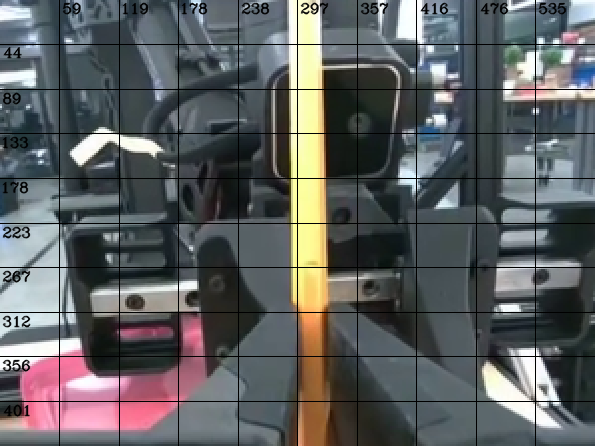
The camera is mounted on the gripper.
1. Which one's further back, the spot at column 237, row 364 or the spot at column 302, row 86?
spot at column 302, row 86
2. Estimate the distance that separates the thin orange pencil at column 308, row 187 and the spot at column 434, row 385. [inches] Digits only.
1.8
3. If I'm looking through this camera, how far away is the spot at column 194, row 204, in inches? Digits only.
11.9
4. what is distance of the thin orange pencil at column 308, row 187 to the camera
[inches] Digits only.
4.0
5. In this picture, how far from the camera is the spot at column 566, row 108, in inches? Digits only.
179.5
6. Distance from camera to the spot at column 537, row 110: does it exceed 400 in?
No.
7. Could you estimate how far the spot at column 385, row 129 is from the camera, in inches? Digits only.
7.1
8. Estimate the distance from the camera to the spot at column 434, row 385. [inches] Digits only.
2.7
